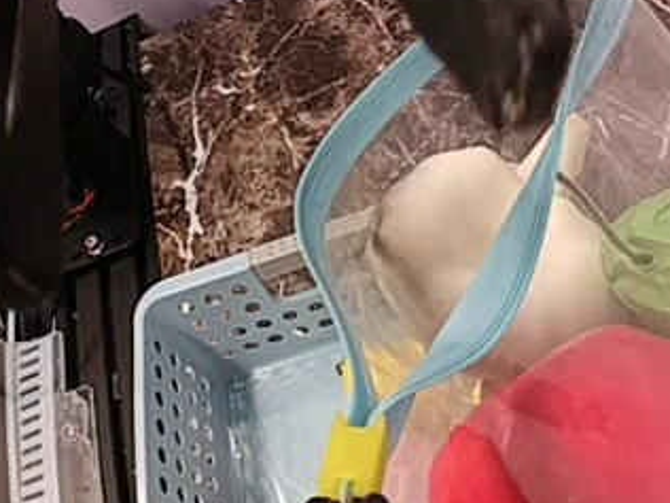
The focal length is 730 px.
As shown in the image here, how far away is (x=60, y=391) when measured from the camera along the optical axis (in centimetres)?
44.5

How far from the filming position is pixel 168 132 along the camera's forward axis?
1.847 ft

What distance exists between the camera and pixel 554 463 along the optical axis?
13.1cm

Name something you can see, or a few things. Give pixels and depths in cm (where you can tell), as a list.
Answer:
- yellow slider [357,455]: 10.4 cm
- zip-top bag [651,102]
- red apple [611,495]: 12.7 cm

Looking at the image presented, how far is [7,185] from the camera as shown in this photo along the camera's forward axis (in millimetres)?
57

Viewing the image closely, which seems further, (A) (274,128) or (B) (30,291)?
(A) (274,128)

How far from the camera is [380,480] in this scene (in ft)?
0.34

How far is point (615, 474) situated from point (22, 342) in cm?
44.7

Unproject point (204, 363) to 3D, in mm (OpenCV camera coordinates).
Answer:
(-71, 62, 392)

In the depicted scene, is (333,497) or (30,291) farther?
(333,497)

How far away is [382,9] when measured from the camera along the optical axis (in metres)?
0.57

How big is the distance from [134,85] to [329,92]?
191 mm

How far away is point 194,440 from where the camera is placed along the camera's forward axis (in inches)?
13.93

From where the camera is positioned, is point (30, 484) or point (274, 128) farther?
point (274, 128)

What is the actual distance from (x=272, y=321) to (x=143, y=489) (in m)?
0.12

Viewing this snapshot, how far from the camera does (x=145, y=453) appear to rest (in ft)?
1.00

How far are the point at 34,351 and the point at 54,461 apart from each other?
3.52 inches

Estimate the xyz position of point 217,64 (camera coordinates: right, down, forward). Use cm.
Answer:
(-10.1, -15.7, 59.8)
